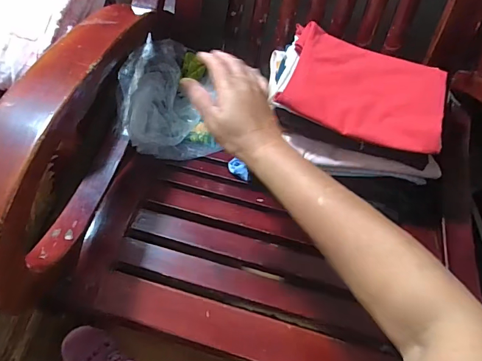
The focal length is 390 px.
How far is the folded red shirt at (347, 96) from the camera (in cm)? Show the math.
Edges: (270, 56), (442, 121)
Real span ≈ 27.9 cm
Apparent span = √((442 − 270)² + (121 − 56)²) = 184 px
Depth = focal length × real span / apparent span = 390 × 27.9 / 184 = 59.1 cm
